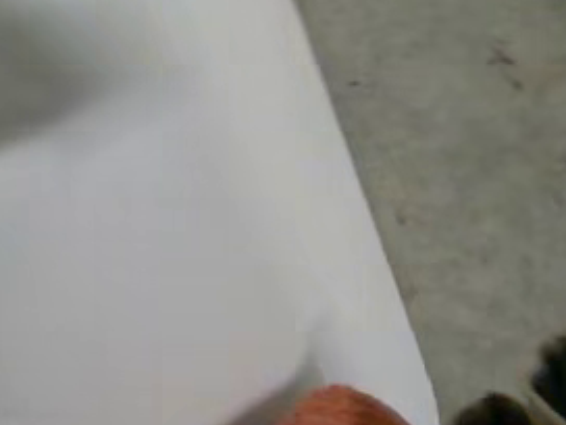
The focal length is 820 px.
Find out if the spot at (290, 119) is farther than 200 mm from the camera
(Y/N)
Y.

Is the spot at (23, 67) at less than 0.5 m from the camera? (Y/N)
Y.

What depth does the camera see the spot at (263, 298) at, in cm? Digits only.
36.5

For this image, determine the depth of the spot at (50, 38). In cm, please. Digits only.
26.9

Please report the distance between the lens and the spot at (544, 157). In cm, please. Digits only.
51.9

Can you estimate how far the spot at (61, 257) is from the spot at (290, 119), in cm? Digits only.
22.4

